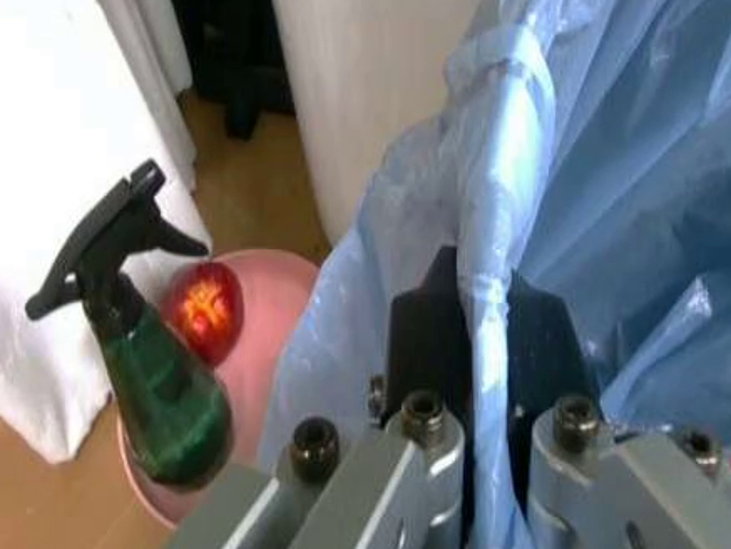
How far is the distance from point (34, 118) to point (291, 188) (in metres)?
0.269

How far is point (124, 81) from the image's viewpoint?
0.406m

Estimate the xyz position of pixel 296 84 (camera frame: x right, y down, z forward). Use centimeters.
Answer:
(-5.3, -11.3, 43.9)

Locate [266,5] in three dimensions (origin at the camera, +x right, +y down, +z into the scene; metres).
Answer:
(-0.115, -0.240, 0.659)

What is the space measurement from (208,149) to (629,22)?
544mm

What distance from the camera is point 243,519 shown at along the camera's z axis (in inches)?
3.05

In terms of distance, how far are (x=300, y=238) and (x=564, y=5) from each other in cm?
46.2

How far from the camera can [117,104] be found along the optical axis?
0.404m

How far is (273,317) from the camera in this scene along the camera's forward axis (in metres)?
0.532

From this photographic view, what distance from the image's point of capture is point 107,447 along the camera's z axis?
0.498m

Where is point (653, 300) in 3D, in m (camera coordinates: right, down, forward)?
(0.139, 0.009, 0.246)

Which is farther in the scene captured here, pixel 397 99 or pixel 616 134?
pixel 397 99

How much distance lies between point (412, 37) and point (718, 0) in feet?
0.610

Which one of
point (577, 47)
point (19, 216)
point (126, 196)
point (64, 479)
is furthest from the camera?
point (64, 479)

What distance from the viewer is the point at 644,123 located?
0.611 feet

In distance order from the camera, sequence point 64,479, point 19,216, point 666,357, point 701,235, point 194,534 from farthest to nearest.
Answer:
point 64,479
point 19,216
point 666,357
point 701,235
point 194,534

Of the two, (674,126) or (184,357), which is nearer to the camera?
(674,126)

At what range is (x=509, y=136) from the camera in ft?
0.327

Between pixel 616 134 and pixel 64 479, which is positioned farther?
pixel 64 479

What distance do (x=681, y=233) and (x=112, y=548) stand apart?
0.455 metres

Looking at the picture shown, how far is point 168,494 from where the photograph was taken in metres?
0.459

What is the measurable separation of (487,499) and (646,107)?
0.466 feet

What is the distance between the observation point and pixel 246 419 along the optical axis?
1.619ft
